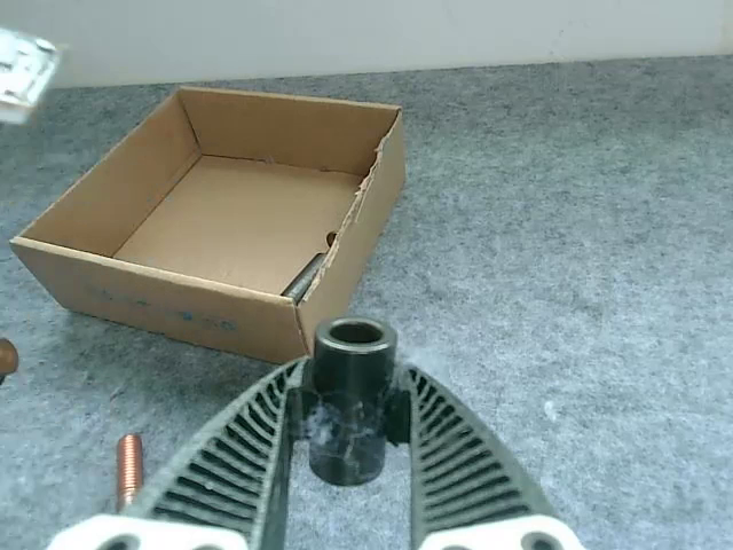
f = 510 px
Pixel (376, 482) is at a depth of 8.3 inches.
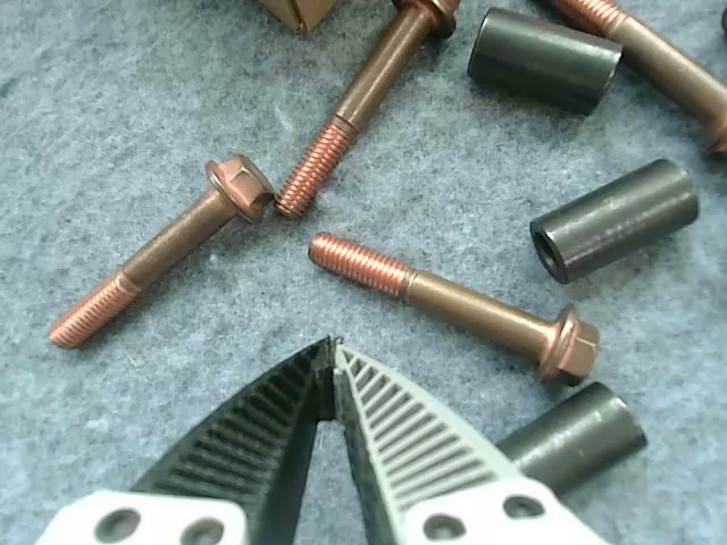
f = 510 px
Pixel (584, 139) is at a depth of 5.4 inches.
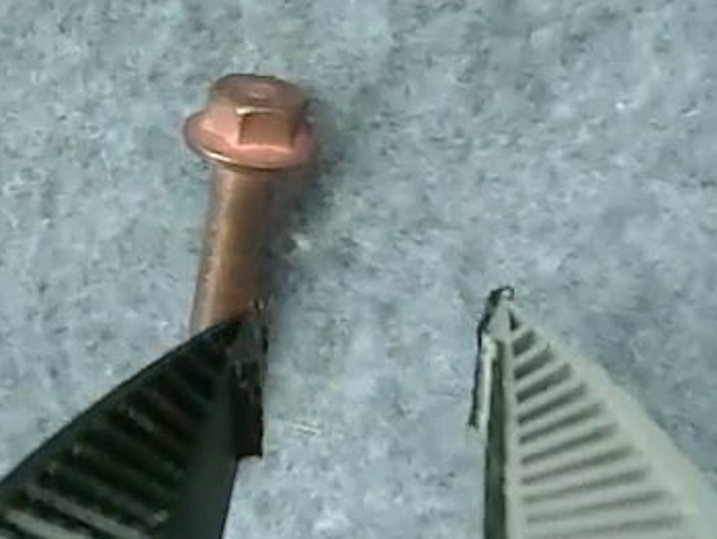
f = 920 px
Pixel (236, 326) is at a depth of 5.0 inches.
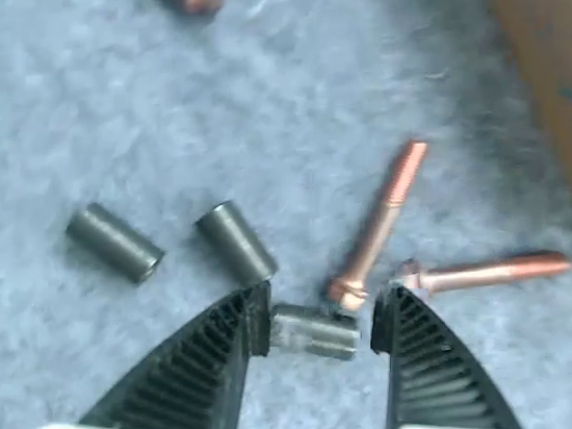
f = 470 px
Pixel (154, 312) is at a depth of 7.9 inches.
